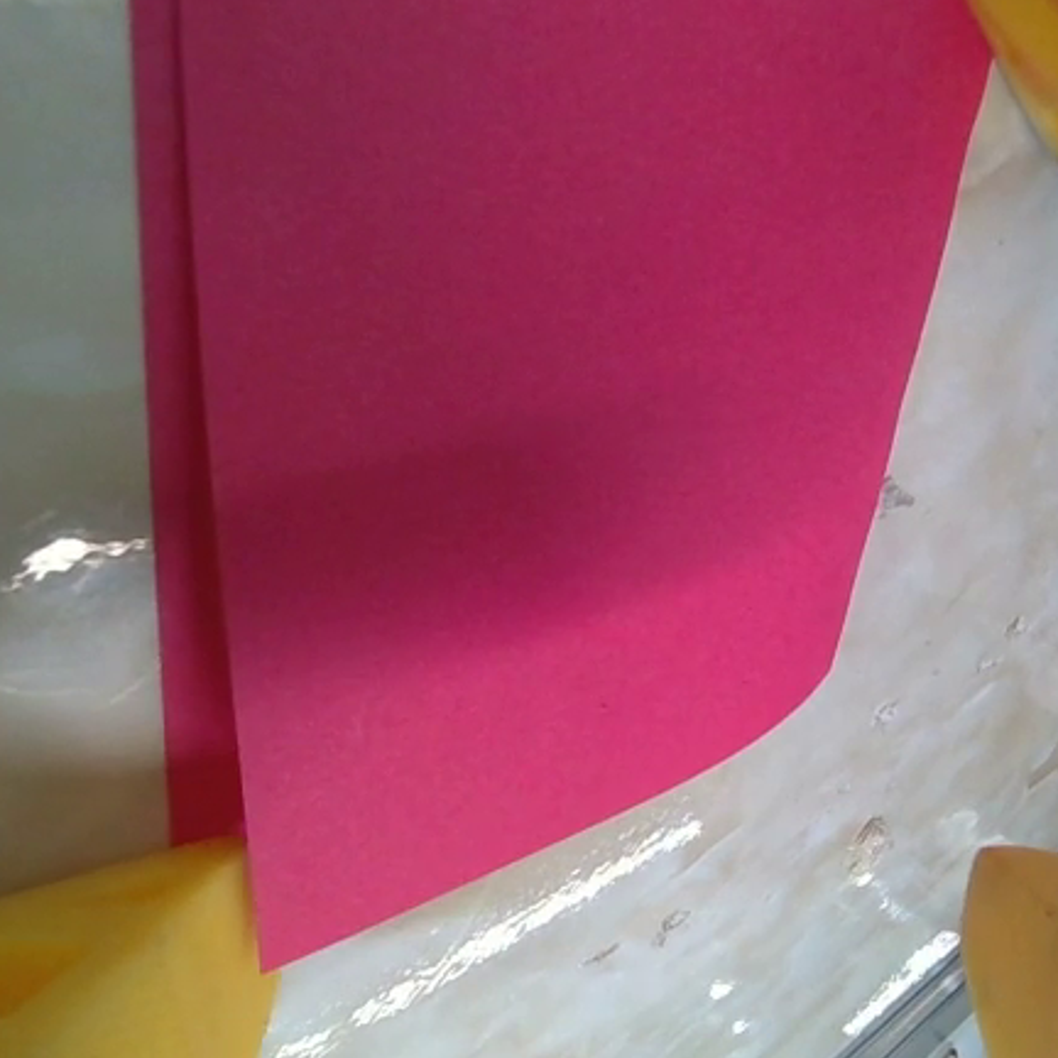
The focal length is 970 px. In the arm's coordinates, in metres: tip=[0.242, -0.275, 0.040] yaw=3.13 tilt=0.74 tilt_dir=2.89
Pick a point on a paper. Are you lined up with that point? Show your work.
Paper: pixel (562, 383)
Where the gripper would land, going straight down: (483, 748)
Offset right in the image ≈ 0.015 m
Offset up in the image ≈ 0.040 m
Image right, in the arm's axes = (cos(yaw), sin(yaw)) = (cos(3.13), sin(3.13)) = (-1.000, 0.012)
Image up, in the arm's axes = (-sin(yaw), cos(yaw)) = (-0.012, -1.000)
Move = offset right · image right + offset up · image up = 0.015 · (-1.000, 0.012) + 0.040 · (-0.012, -1.000) = (-0.015, -0.040) m
Goal = tip + move = (0.242, -0.275) + (-0.015, -0.040) = (0.227, -0.315) m
Length of the move = √((-0.015)² + (-0.040)²) = 0.043 m
Lined up (within 0.02 m)? 0.043 ≥ 0.02, so no
